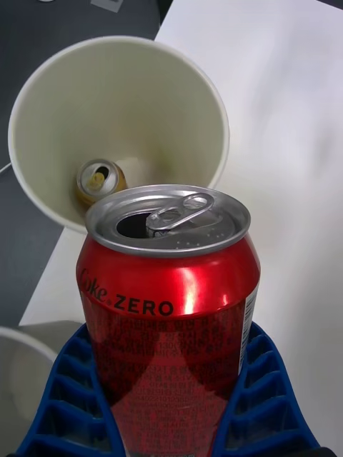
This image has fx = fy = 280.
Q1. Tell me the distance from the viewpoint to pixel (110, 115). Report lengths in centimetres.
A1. roughly 38.8 centimetres

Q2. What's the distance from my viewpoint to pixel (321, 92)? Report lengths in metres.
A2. roughly 0.572 metres

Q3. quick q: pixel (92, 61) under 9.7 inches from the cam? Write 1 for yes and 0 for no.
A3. 0

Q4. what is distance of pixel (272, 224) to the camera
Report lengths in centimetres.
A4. roughly 50.7 centimetres

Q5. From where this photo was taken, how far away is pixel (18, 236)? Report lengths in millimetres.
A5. roughly 1271 millimetres

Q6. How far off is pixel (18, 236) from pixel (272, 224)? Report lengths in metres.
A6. roughly 1.164 metres

